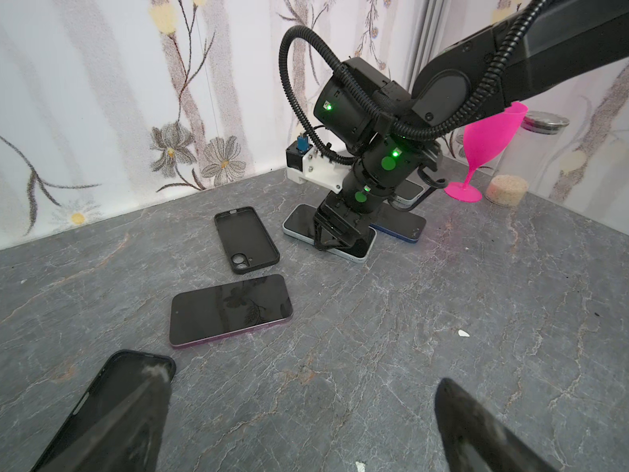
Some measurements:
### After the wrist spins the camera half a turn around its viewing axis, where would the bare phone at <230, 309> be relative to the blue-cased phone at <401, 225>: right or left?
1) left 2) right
2)

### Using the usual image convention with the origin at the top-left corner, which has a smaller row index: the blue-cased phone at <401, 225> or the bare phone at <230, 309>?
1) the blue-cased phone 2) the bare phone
1)

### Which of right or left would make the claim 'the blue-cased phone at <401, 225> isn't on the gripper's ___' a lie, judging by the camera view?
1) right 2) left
1)

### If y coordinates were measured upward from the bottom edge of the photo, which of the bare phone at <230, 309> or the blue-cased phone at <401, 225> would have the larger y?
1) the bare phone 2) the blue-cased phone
2)

